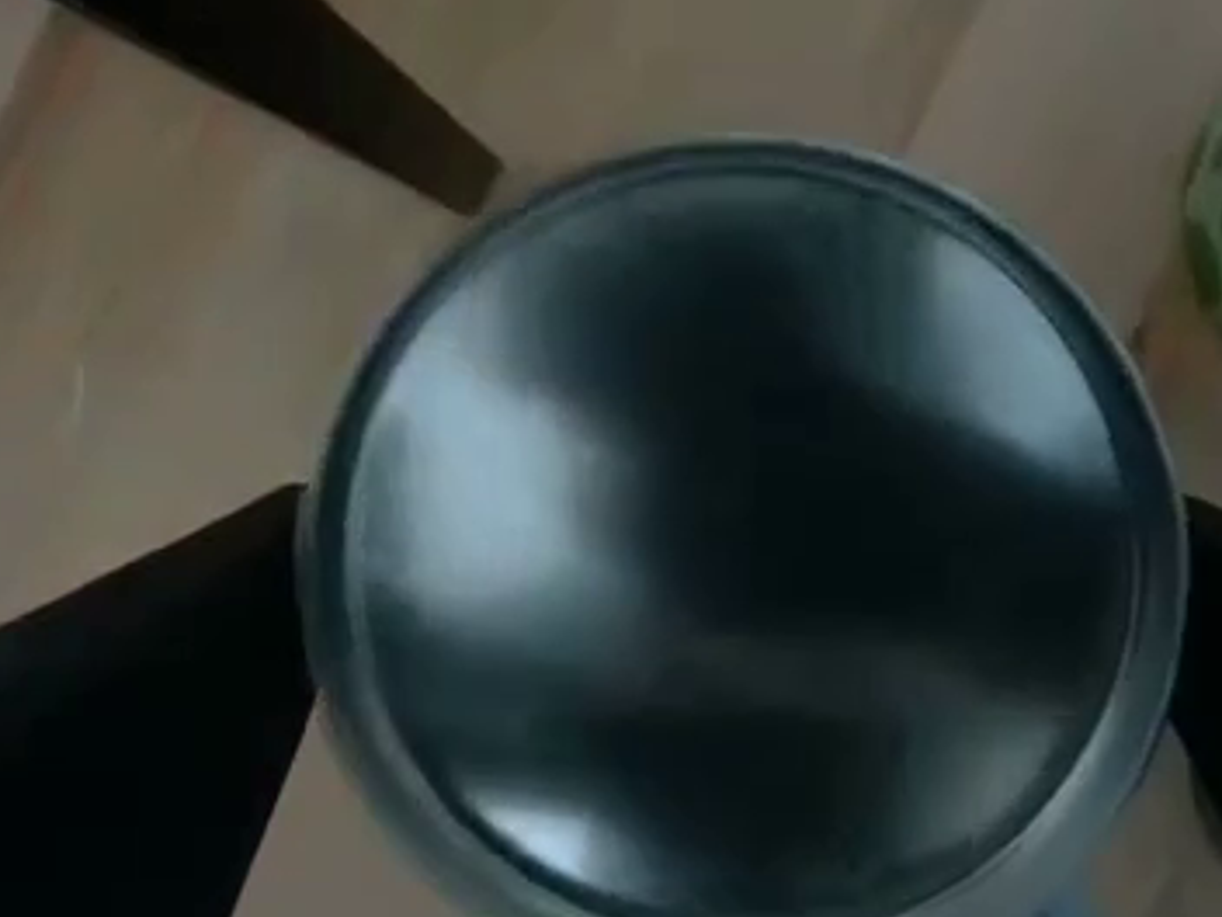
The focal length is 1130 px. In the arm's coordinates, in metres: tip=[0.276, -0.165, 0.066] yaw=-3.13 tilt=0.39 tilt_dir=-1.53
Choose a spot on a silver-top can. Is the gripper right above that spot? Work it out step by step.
Silver-top can: pixel (744, 533)
Spot straight below the gripper: (750, 547)
Gap right in the picture ≈ -0.002 m
Gap up in the picture ≈ 0.004 m
Picture right, in the arm's axes = (cos(yaw), sin(yaw)) = (cos(-3.13), sin(-3.13)) = (-1.000, -0.012)
Picture up, in the arm's axes = (-sin(yaw), cos(yaw)) = (0.012, -1.000)
Move = gap right × picture right + gap up × picture up = -0.002 × (-1.000, -0.012) + 0.004 × (0.012, -1.000) = (0.002, -0.004) m
Goal = tip + move = (0.276, -0.165) + (0.002, -0.004) = (0.278, -0.169) m
Distance to move = √(0.002² + (-0.004)²) = 0.004 m
Lined up (within 0.02 m)? 0.004 < 0.02, so yes
